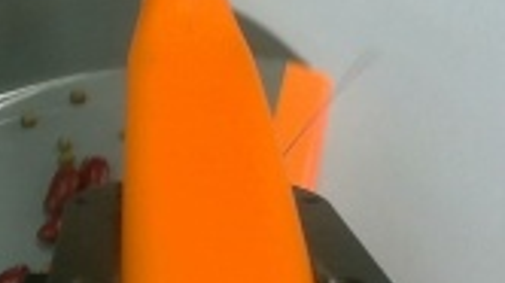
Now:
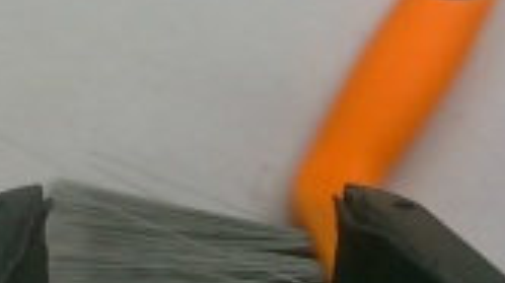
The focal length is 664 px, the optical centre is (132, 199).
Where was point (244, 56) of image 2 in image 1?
out of view
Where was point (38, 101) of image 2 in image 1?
out of view
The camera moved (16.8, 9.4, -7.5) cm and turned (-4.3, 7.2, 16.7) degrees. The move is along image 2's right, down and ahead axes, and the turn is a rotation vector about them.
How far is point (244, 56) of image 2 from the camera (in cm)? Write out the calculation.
In image 1: out of view, so can't triangulate
Estimated depth ≈ 19.9 cm
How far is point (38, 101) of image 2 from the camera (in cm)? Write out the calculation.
In image 1: out of view, so can't triangulate
Estimated depth ≈ 19.9 cm
